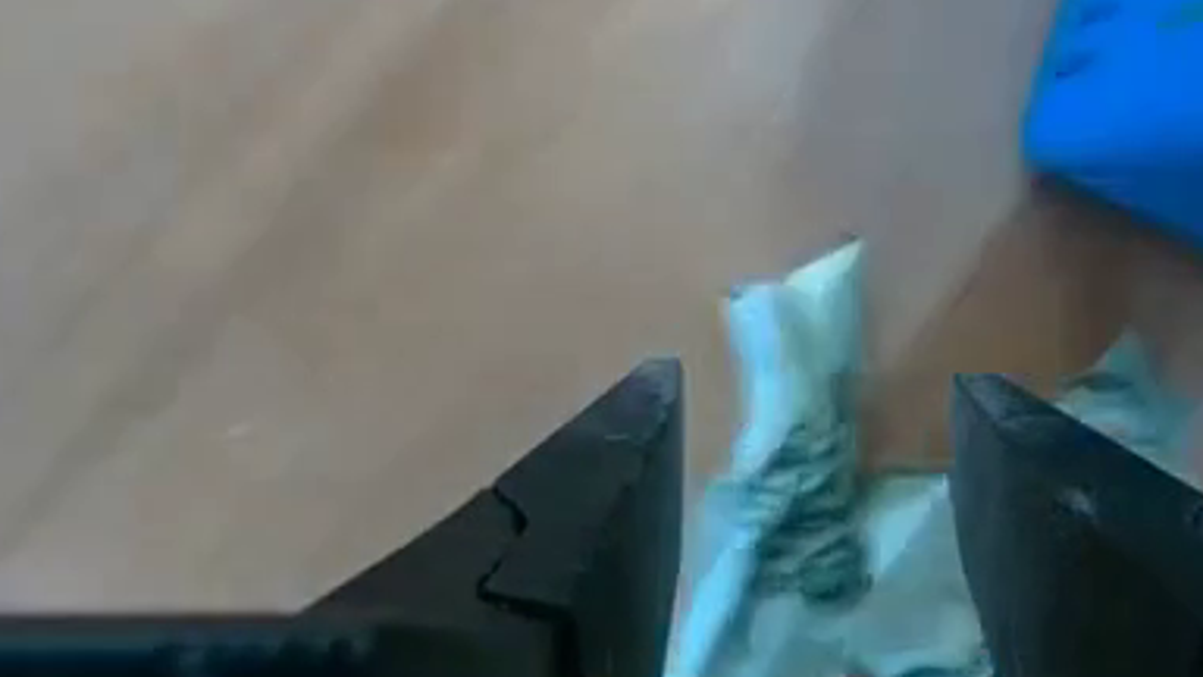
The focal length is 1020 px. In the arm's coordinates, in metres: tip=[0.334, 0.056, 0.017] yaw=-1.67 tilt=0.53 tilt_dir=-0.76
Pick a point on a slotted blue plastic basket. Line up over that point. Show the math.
Slotted blue plastic basket: pixel (1163, 120)
Spot straight below the gripper: (806, 415)
Gap right in the picture ~ 0.026 m
Gap up in the picture ~ 0.030 m
Picture right, in the arm's axes = (cos(yaw), sin(yaw)) = (cos(-1.67), sin(-1.67)) = (-0.099, -0.995)
Picture up, in the arm's axes = (-sin(yaw), cos(yaw)) = (0.995, -0.099)
Move = gap right * picture right + gap up * picture up = 0.026 * (-0.099, -0.995) + 0.030 * (0.995, -0.099) = (0.027, -0.029) m
New position = tip + move = (0.334, 0.056) + (0.027, -0.029) = (0.361, 0.027) m
Length of the move = sqrt(0.027**2 + (-0.029)**2) = 0.040 m
Already lined up (within 0.02 m)? 0.040 >= 0.02, so no
